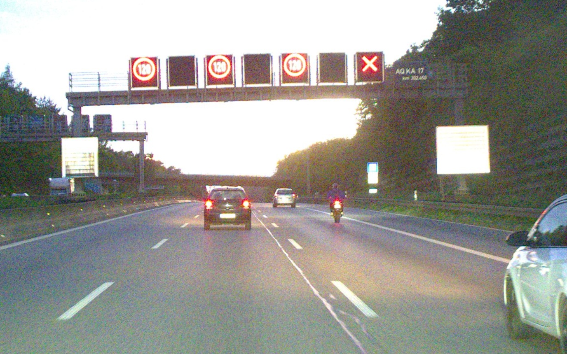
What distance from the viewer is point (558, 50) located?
68770 millimetres

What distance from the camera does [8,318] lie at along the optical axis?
52.7ft

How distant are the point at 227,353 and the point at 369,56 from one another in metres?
59.4

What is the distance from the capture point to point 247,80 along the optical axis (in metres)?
71.2

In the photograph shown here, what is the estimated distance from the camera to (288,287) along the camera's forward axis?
2049 centimetres

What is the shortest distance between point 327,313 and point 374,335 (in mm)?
2376

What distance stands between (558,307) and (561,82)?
56761 millimetres

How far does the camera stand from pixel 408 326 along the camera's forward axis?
603 inches

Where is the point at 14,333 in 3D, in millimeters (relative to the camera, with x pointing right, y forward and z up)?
(-2774, 14455, -1601)

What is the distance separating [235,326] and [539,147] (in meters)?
55.9

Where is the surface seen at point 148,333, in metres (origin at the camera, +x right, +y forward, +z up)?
(-1.38, 14.44, -1.60)

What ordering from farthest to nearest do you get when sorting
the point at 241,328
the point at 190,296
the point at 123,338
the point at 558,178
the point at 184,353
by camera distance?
the point at 558,178 → the point at 190,296 → the point at 241,328 → the point at 123,338 → the point at 184,353

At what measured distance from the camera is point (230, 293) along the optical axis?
19457mm

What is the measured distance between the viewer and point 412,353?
12.9m

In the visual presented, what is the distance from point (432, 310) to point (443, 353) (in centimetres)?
451

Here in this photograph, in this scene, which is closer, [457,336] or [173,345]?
[173,345]

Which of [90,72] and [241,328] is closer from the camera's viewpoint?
[241,328]

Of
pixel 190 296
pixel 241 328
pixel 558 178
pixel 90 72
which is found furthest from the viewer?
pixel 90 72

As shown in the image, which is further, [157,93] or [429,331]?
[157,93]

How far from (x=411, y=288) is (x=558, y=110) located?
46.2 meters

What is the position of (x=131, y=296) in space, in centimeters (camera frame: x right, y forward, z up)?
(-207, 1915, -161)

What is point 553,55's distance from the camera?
2800 inches

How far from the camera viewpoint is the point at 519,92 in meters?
76.8
